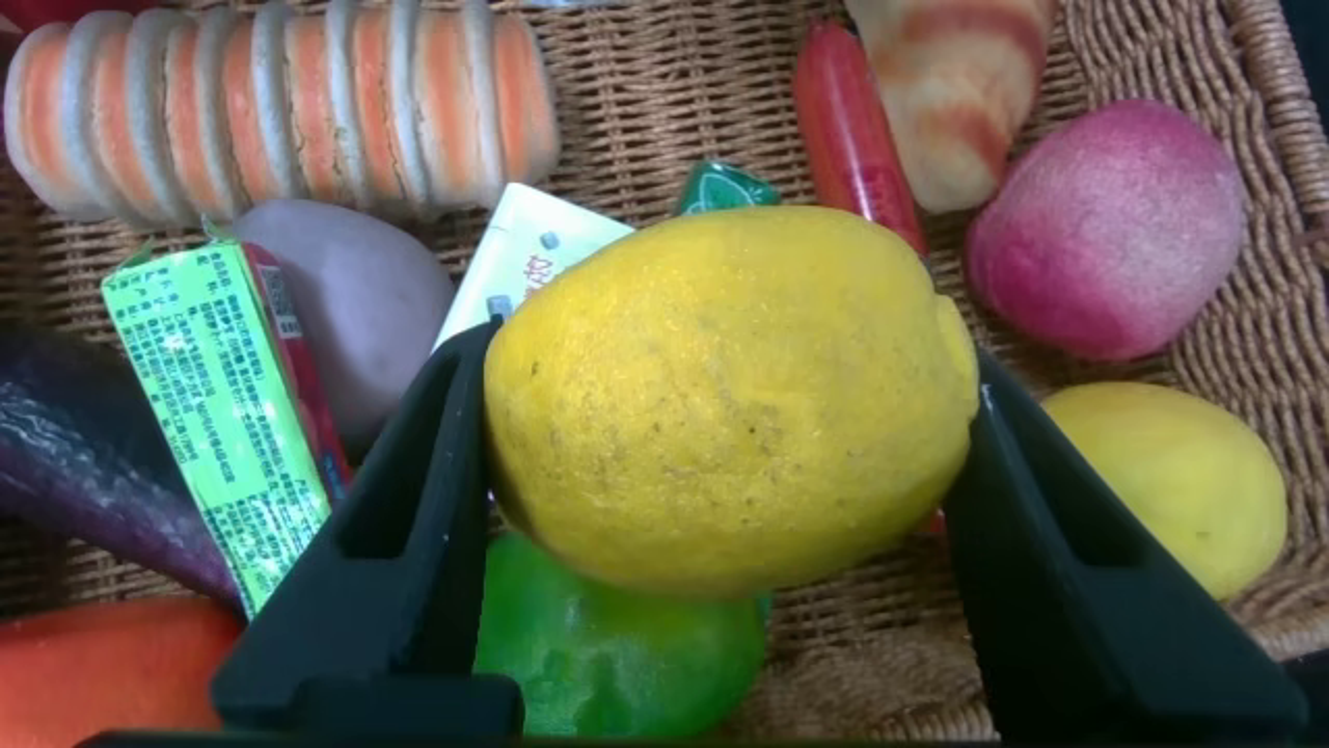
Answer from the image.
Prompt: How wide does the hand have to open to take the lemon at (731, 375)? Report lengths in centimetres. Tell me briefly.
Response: Around 7 centimetres across.

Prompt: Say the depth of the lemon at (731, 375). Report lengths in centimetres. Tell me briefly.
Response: 8 centimetres.

